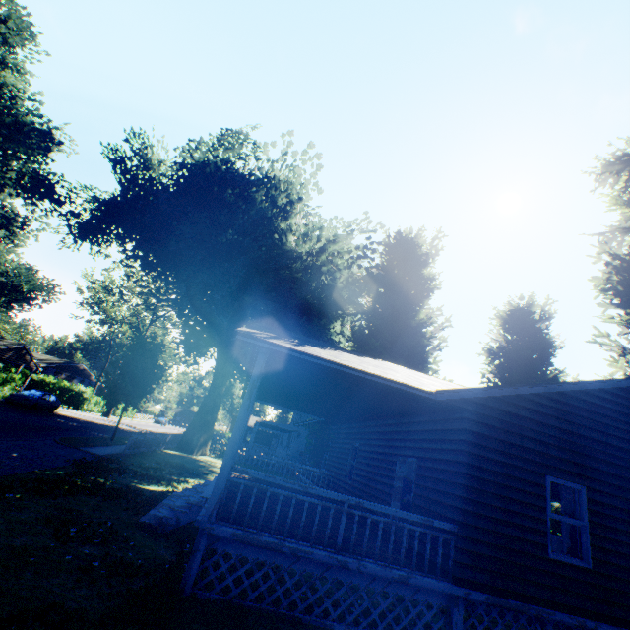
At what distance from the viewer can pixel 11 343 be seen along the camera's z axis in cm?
3741

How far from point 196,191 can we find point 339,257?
464 inches

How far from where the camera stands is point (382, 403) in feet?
30.5

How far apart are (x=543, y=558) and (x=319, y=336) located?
21224mm

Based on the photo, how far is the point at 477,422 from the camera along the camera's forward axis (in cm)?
737

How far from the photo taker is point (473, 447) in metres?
7.14

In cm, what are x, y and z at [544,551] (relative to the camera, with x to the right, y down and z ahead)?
(485, 500, 665)

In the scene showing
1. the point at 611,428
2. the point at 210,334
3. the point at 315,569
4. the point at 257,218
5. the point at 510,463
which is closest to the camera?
the point at 315,569

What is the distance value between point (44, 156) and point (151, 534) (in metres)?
30.2

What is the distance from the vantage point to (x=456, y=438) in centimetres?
743

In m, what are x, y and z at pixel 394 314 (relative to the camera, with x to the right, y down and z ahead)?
(5.25, -0.03, 20.88)

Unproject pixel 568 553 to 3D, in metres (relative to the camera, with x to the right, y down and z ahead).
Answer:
(10.94, 10.30, 13.59)

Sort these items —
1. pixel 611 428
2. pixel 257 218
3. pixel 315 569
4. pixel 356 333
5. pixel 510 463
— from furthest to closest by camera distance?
pixel 257 218, pixel 356 333, pixel 611 428, pixel 510 463, pixel 315 569

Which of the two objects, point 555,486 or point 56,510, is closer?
point 56,510

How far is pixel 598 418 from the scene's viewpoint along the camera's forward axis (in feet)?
26.5

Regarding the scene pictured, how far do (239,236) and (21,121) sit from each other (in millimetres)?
18846

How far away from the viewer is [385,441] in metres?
11.1

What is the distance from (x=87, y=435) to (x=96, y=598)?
20.8 metres

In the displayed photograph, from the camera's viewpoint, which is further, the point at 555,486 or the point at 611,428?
the point at 555,486

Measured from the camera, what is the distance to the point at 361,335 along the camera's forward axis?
73.8 ft

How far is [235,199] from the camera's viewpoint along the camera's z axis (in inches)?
974

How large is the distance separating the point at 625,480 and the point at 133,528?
11900 millimetres
